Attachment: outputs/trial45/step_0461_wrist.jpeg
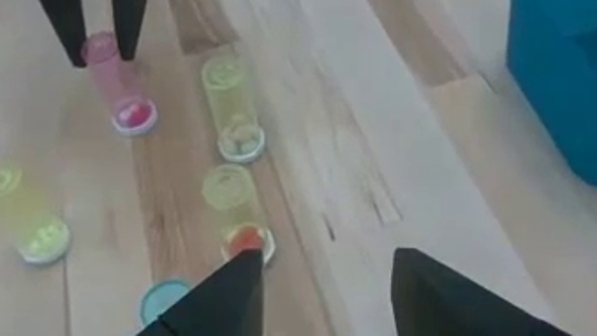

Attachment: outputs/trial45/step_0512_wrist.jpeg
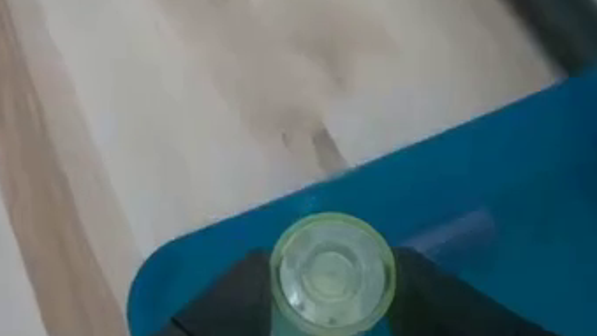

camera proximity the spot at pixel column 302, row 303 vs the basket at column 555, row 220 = the spot at pixel column 302, row 303
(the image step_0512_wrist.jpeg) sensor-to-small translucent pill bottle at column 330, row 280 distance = 10 cm
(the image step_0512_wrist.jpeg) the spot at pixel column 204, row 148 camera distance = 23 cm
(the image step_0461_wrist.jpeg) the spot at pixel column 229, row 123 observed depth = 30 cm
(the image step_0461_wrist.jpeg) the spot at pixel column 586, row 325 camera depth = 26 cm
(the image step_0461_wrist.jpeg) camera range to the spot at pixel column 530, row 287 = 27 cm
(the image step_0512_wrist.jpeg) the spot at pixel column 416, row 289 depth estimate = 9 cm
